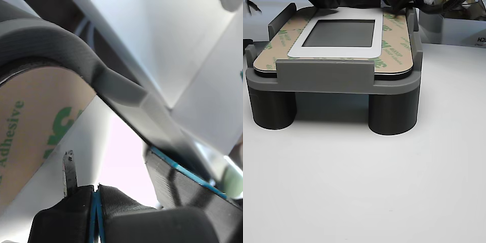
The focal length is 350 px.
The front-to-back separation from point (108, 74) back to point (222, 73) is 213 mm.
The front-to-back separation from point (140, 102) back to point (87, 32) is 134 mm.
The front-to-back separation from point (38, 58) back to point (128, 64) is 189 mm.
In this image, the depth of point (8, 85) is roughly 91 mm.
Measured point to point, point (108, 74) and point (140, 102) are 18 mm apart.
